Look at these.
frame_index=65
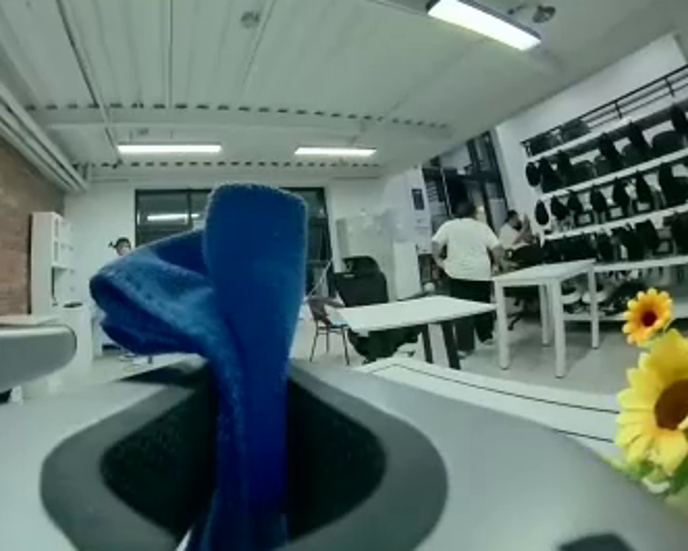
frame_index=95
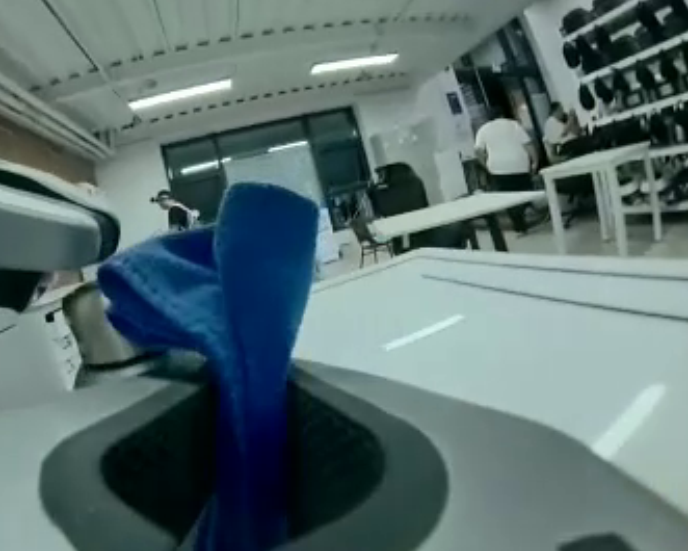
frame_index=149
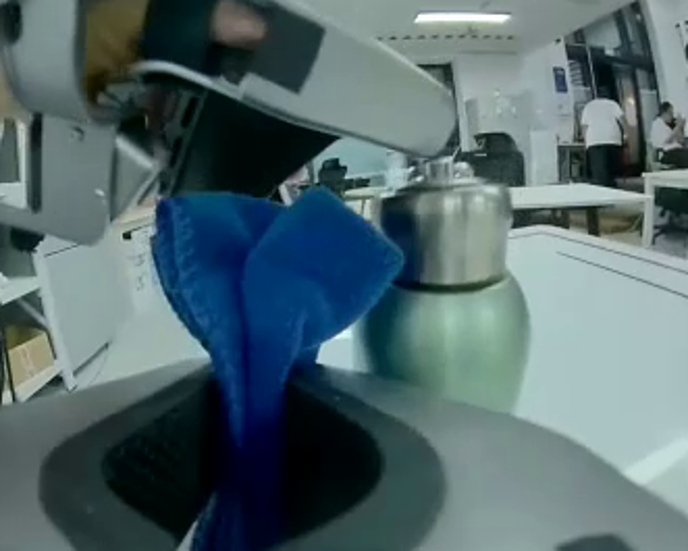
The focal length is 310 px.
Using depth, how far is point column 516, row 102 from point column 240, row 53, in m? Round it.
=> about 5.6 m
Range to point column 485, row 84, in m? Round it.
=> about 4.4 m
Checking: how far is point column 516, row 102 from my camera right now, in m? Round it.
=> about 4.2 m
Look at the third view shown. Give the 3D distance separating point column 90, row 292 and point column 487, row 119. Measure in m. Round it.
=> about 5.2 m
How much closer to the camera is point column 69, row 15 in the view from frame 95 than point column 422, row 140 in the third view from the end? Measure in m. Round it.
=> 3.2 m
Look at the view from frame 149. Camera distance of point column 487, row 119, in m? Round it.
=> about 4.3 m
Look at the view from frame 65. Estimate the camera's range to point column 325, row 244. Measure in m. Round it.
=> about 5.2 m
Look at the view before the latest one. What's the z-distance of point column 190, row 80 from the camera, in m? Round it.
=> about 2.9 m
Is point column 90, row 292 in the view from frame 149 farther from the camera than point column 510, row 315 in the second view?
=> yes
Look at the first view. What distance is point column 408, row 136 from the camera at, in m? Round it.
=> about 4.2 m
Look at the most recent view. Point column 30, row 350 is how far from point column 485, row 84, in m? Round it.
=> about 6.0 m
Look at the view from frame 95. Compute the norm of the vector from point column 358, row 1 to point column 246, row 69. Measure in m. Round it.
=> about 1.6 m
